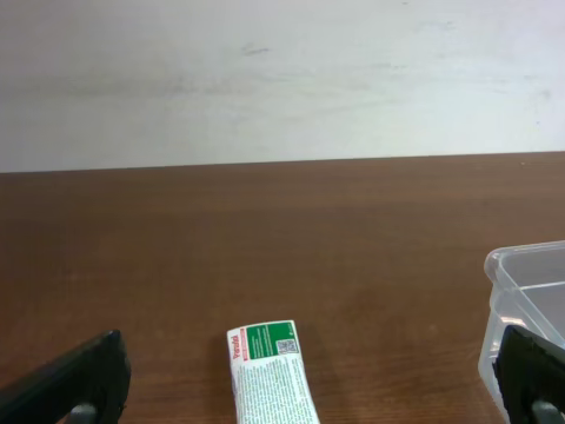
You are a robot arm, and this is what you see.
Operator: How far does the surface at x=478, y=191 lie from the point of view of this shot?
Robot: 0.506 m
Operator: Out of the surface at x=423, y=312 and the surface at x=404, y=379, which one is the farther away?
Robot: the surface at x=423, y=312
Operator: What's the camera's distance to the surface at x=543, y=38?
Robot: 0.525 m
